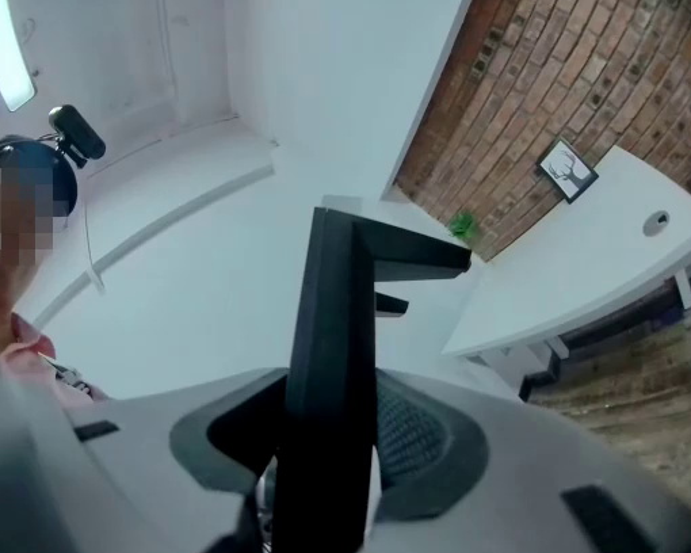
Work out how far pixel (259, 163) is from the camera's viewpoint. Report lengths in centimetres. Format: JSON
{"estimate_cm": 114.2}

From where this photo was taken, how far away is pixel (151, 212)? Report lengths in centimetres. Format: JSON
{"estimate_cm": 80.8}

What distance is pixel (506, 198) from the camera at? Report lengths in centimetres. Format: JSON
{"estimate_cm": 73.8}

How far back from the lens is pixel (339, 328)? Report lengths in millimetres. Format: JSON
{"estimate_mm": 105}

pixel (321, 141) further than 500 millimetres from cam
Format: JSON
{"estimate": true}

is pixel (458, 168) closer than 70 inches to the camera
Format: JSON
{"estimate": true}

